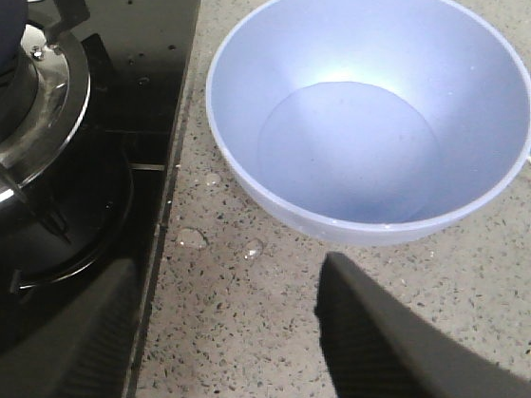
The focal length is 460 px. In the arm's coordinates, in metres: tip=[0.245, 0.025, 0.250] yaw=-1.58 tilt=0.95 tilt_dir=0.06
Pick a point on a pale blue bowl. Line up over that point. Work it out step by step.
Pale blue bowl: at (370, 106)
Going straight down, the gripper lands at: (263, 377)
Gap right in the picture ≈ 0.078 m
Gap up in the picture ≈ 0.149 m
Picture right, in the arm's axes = (cos(yaw), sin(yaw)) = (cos(-1.58), sin(-1.58)) = (-0.009, -1.000)
Picture up, in the arm's axes = (-sin(yaw), cos(yaw)) = (1.000, -0.009)
Move = gap right × picture right + gap up × picture up = 0.078 × (-0.009, -1.000) + 0.149 × (1.000, -0.009) = (0.148, -0.079) m
New position = tip + move = (0.245, 0.025) + (0.148, -0.079) = (0.393, -0.054) m
Distance to move = √(0.148² + (-0.079)²) = 0.168 m
Lined up before the move (within 0.02 m)? 0.168 ≥ 0.02, so no
